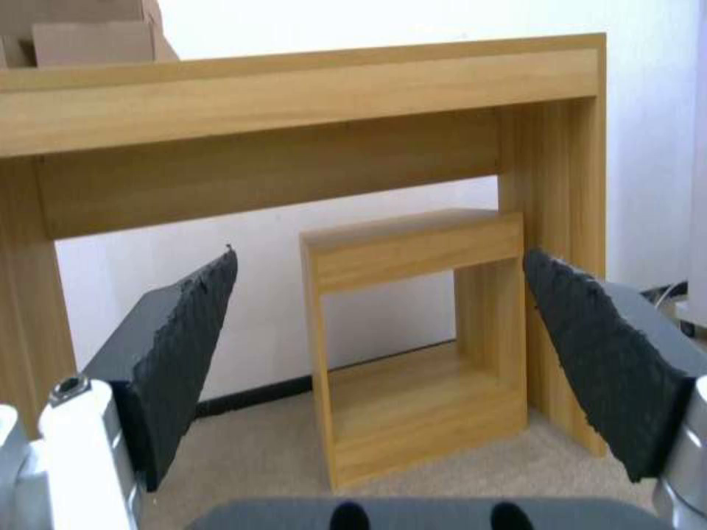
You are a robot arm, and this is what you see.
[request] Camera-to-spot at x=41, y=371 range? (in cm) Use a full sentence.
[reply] The estimated depth of the spot at x=41, y=371 from the camera is 79.6 cm.
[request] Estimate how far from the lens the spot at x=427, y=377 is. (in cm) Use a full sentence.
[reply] Relative to the camera, the spot at x=427, y=377 sits at a depth of 112.0 cm.
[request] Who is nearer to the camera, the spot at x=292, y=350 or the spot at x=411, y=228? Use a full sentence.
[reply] The spot at x=292, y=350 and the spot at x=411, y=228 differ in depth, and the closer of them is the spot at x=411, y=228.
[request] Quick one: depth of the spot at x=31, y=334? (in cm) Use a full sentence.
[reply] The camera sees the spot at x=31, y=334 at a depth of 77.5 cm.
